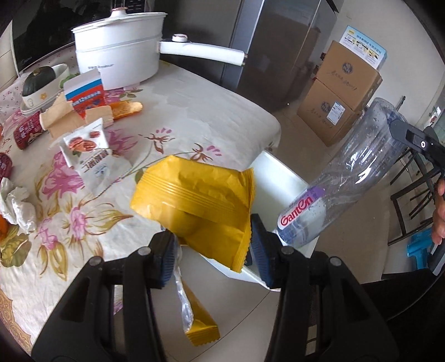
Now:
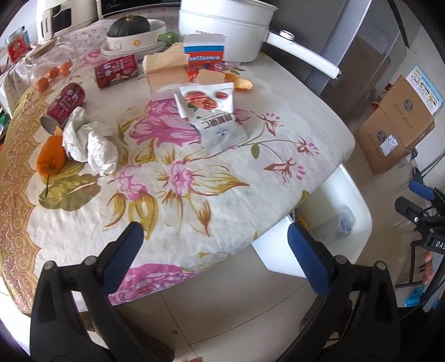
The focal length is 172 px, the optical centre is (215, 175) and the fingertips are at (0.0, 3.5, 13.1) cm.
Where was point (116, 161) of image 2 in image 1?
[34, 219]
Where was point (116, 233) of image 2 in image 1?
[47, 279]
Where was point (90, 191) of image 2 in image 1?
[26, 247]
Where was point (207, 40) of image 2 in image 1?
[84, 79]
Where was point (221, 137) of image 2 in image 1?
[101, 175]
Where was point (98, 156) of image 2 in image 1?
[20, 219]
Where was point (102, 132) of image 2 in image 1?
[21, 197]
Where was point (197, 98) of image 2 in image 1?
[78, 144]
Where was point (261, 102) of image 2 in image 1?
[152, 120]
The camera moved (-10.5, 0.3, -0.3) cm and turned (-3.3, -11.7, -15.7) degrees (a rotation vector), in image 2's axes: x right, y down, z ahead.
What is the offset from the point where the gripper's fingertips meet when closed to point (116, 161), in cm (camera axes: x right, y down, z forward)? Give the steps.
Same point in image 1: (34, 219)
Lens distortion: too large to triangulate
Estimated depth ≈ 17.6 cm
Right of the camera ≈ -11.6 cm
Down from the camera ≈ -1.6 cm
Offset = (right, down, depth) - fingertips = (-11.6, -1.6, 17.6) - (0.0, 3.5, 13.1) = (-11.6, -5.1, 4.5) cm
Between the fingers? no
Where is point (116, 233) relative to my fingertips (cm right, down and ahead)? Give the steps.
Same point in image 1: (47, 279)
Lens distortion: too large to triangulate
Estimated depth ≈ 15.0 cm
Right of the camera ≈ -10.3 cm
Down from the camera ≈ 6.1 cm
Offset = (right, down, depth) - fingertips = (-10.3, 6.1, 15.0) - (0.0, 3.5, 13.1) = (-10.3, 2.6, 1.9) cm
Between the fingers? no
